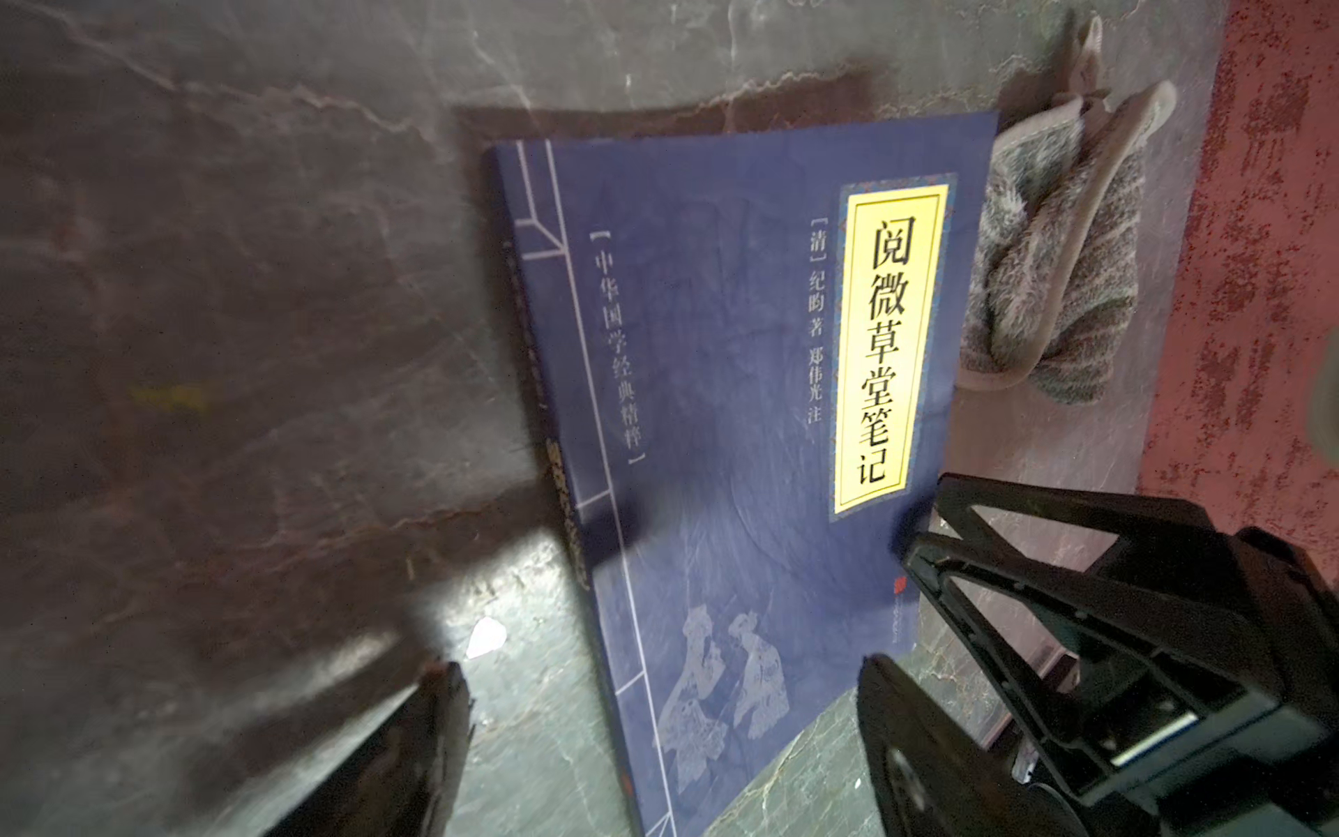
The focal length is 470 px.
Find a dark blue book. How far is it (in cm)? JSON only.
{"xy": [741, 277], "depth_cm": 11.7}
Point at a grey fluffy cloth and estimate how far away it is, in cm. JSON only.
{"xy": [1053, 291], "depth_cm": 20.3}
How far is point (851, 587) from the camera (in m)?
0.171
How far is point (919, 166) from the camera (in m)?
0.128
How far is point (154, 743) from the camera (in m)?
0.079
